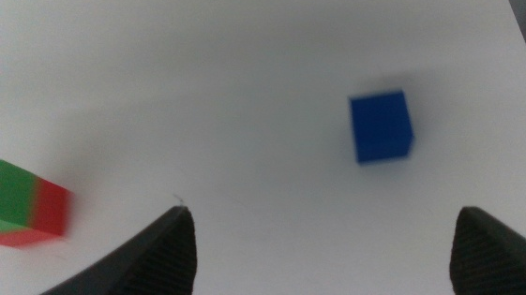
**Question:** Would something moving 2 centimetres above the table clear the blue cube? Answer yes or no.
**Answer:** no

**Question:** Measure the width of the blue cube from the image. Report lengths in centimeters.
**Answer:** ~4.7 centimetres

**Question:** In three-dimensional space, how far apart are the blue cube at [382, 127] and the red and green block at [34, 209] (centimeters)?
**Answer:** ~31.0 centimetres

